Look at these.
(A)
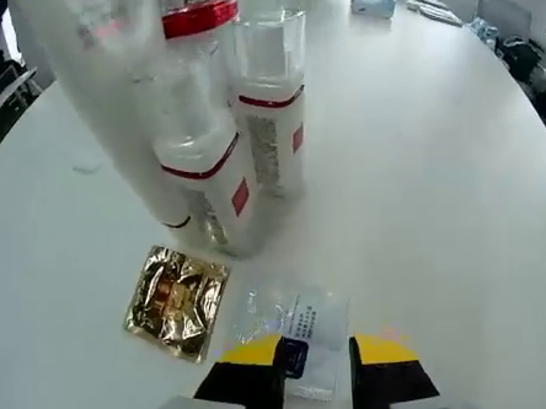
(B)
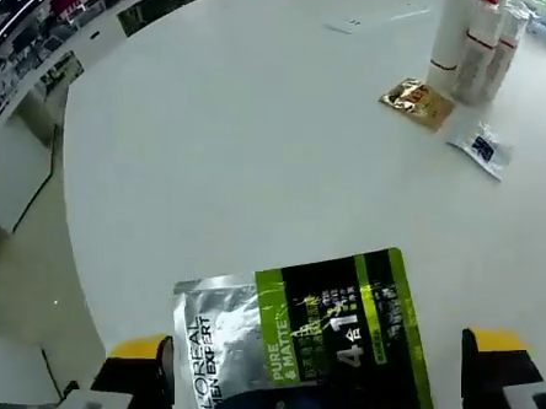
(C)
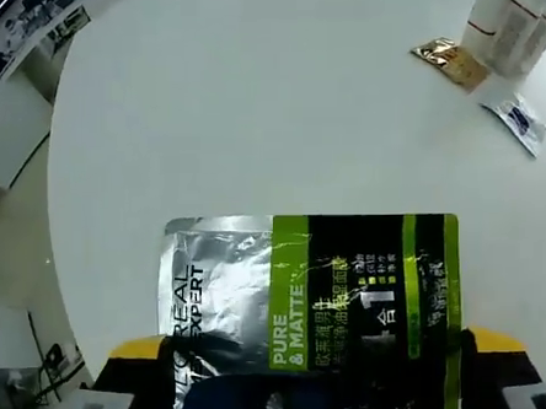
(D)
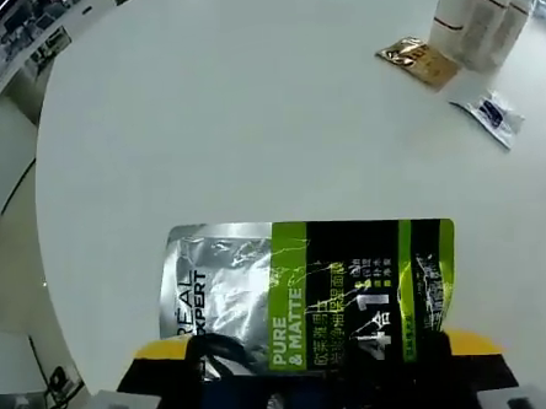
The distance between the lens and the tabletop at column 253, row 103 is seven inches.
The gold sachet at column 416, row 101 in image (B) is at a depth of nine inches.
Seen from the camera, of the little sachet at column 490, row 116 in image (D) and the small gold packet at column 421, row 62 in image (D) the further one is the small gold packet.
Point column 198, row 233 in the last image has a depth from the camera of six inches.
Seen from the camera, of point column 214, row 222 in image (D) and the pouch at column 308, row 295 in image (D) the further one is point column 214, row 222 in image (D).
